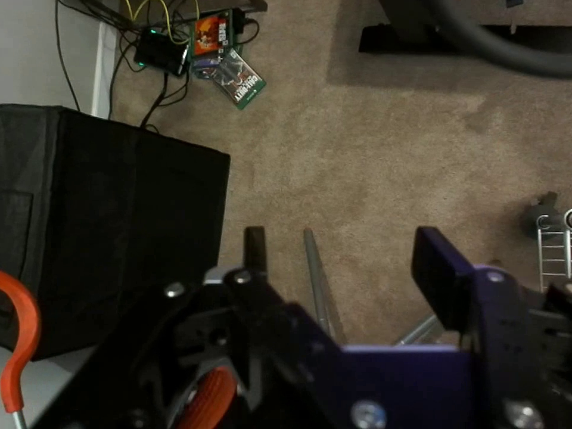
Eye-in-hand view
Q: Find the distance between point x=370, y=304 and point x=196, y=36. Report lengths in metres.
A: 1.16
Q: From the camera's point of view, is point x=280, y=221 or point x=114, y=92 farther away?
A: point x=114, y=92
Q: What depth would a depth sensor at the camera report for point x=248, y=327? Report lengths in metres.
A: 0.10
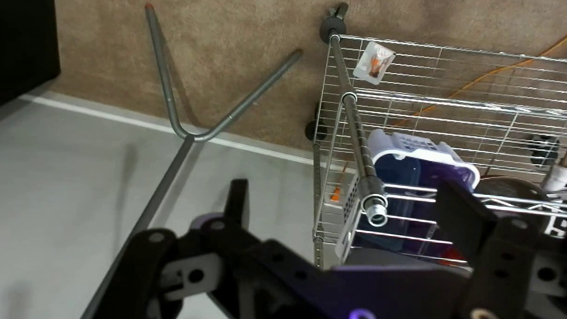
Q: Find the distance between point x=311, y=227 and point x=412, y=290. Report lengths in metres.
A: 1.08
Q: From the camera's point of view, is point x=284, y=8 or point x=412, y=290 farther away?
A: point x=284, y=8
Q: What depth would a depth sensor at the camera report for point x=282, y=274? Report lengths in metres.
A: 0.09
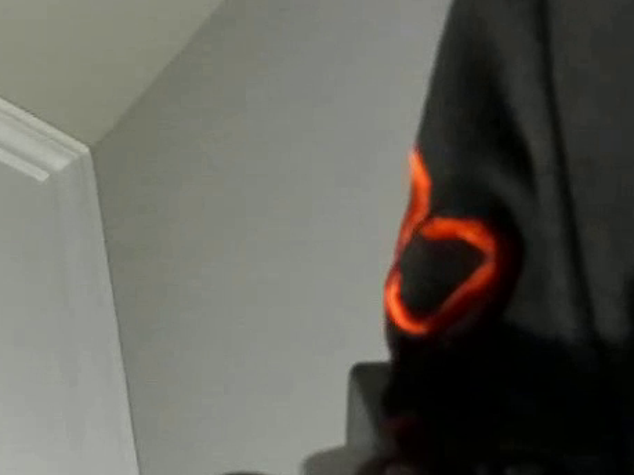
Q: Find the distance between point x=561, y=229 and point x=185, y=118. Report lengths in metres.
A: 1.21
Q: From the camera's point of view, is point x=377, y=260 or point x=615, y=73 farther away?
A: point x=377, y=260
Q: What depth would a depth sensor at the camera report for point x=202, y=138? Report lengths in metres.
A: 1.29
